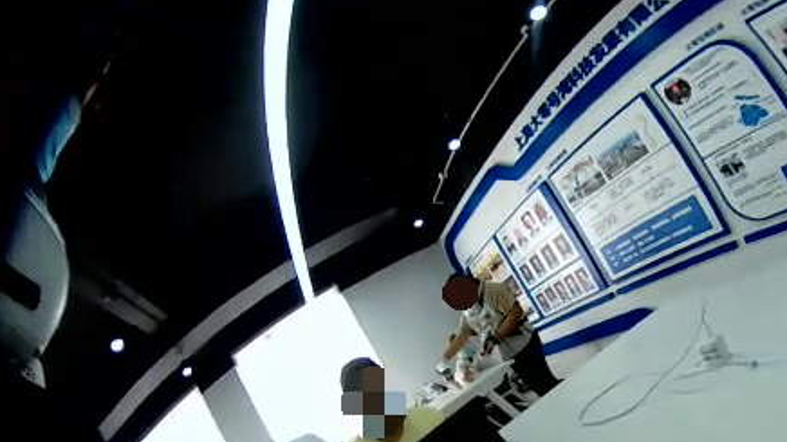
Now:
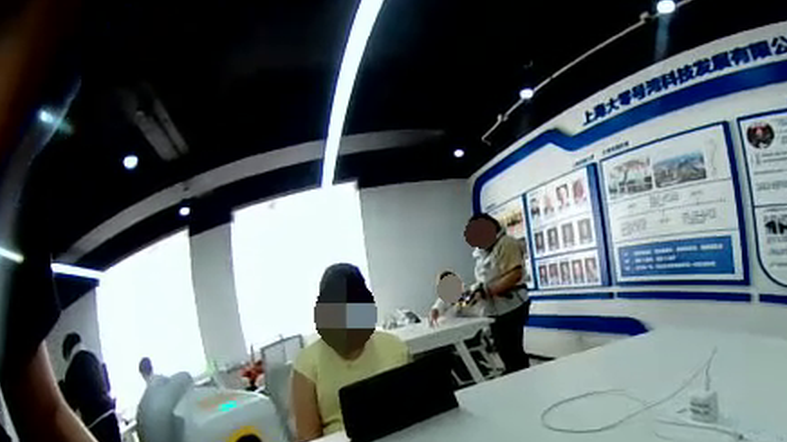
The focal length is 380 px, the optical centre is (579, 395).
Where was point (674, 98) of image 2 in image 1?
[587, 91]
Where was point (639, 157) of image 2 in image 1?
[582, 159]
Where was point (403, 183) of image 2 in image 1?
[379, 270]
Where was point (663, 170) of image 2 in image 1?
[608, 161]
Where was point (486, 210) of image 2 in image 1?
[466, 264]
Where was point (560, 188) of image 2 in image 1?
[524, 217]
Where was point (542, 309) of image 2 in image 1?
[555, 334]
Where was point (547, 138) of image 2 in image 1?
[492, 176]
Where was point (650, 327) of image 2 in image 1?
[655, 308]
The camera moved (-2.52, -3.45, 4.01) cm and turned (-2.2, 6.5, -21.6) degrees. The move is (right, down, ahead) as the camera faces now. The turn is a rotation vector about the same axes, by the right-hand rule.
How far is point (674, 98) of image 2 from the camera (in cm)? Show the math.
Match in image 1: (587, 91)
Lens distortion: too large to triangulate
Depth ≈ 190.2 cm
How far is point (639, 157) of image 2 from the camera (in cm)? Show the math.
Match in image 1: (582, 159)
Lens distortion: too large to triangulate
Depth ≈ 232.8 cm
